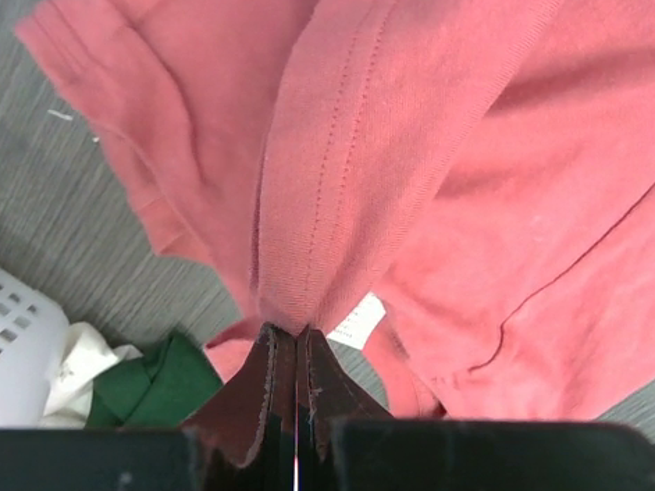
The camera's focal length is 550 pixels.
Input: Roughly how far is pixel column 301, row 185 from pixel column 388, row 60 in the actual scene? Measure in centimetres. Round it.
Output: They're about 4 cm apart.
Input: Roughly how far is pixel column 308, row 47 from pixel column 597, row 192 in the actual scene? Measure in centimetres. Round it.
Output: They're about 14 cm apart.
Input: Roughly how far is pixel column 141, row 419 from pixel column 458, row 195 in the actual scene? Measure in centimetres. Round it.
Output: They're about 19 cm apart.
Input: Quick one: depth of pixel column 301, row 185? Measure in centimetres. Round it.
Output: Roughly 14 cm.
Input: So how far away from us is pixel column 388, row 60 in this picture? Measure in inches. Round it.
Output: It's roughly 6 in from the lens.
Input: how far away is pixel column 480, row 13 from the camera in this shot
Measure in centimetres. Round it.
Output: Roughly 16 cm from the viewpoint.
